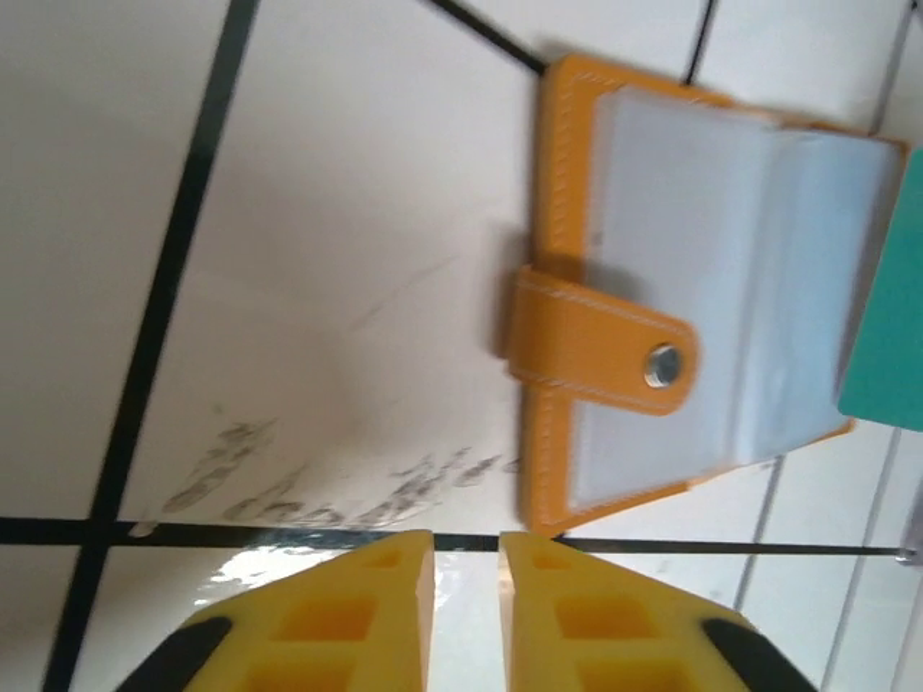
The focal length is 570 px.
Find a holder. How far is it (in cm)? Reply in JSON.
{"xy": [692, 276], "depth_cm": 14.2}
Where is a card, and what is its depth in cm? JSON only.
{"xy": [883, 332], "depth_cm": 18.6}
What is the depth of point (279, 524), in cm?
10.1
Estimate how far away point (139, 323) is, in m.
0.083
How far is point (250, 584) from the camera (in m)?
0.100
